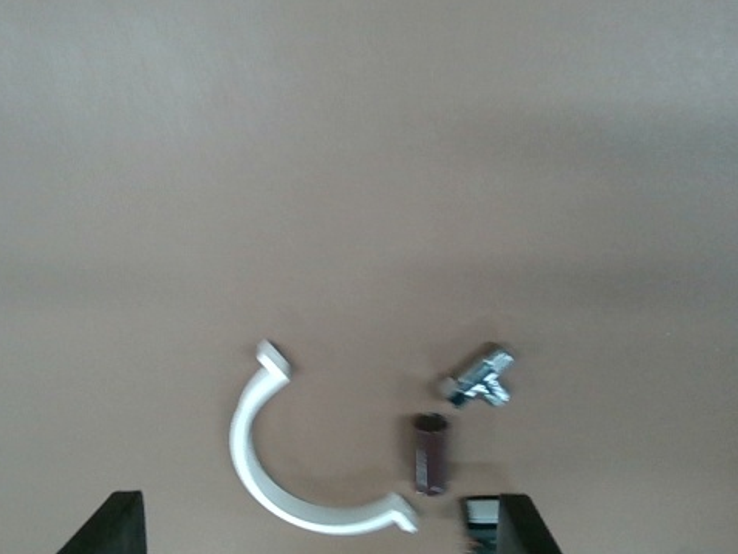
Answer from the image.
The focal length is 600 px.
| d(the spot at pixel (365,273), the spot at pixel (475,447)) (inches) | 7.0 |
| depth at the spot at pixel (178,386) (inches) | 19.1 |
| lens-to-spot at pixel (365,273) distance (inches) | 17.9 |
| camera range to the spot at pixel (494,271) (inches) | 17.9 |
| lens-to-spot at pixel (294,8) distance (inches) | 15.9 |
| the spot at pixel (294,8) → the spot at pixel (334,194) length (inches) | 5.0 |
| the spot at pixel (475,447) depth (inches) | 19.6 |
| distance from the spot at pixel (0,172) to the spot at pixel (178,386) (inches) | 8.2 |
